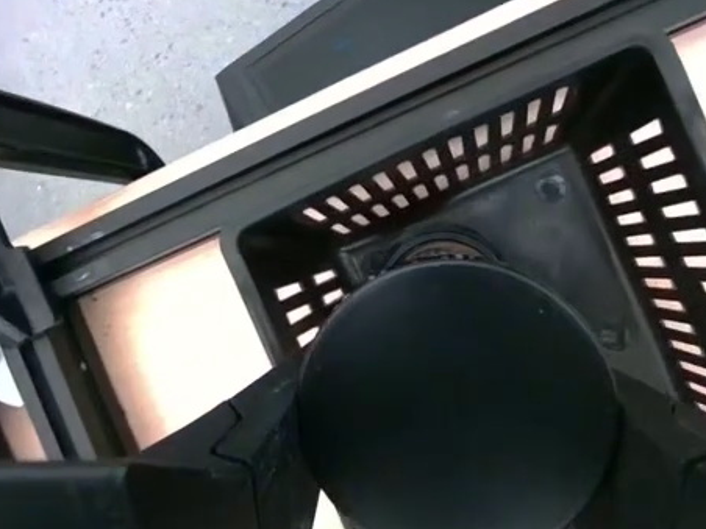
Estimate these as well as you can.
[request] need distance the black round roll near (456,392) to the black slotted tray near (613,200)
[inches]
[reply] 4.1
[request] I'd like the distance from the camera to the black round roll near (456,392). [inches]
[reply] 2.8
[request] Estimate how far from the lens the black slotted tray near (613,200) is. [inches]
[reply] 5.8
[request] Report the depth value at point (57,191). [inches]
[reply] 40.1
[request] Estimate depth: point (459,334). [inches]
[reply] 2.8
[request] Looking at this photo, is point (636,188) farther from the camera than point (197,130)?
[reply] no
[request] Between point (152,248) and point (171,7), which is at greater depth?
[reply] point (171,7)
